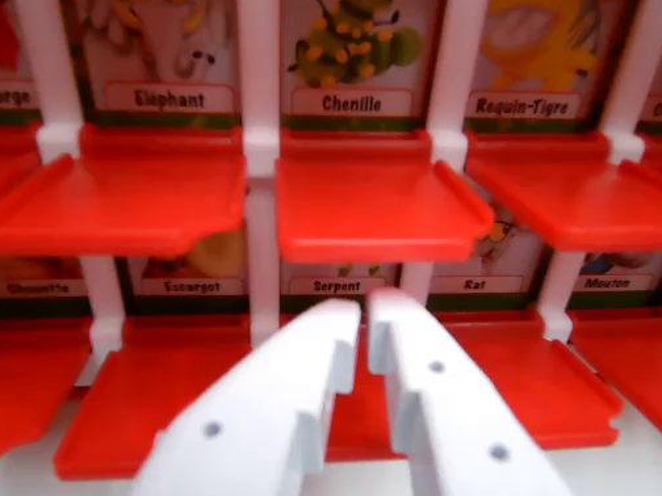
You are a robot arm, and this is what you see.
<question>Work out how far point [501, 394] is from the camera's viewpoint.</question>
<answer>Around 82 mm.</answer>
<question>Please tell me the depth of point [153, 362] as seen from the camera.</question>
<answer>Around 84 mm.</answer>
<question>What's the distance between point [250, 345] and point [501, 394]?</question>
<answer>Around 48 mm.</answer>
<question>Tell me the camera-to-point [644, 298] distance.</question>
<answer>Around 108 mm.</answer>
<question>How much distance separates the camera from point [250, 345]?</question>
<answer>Around 92 mm.</answer>
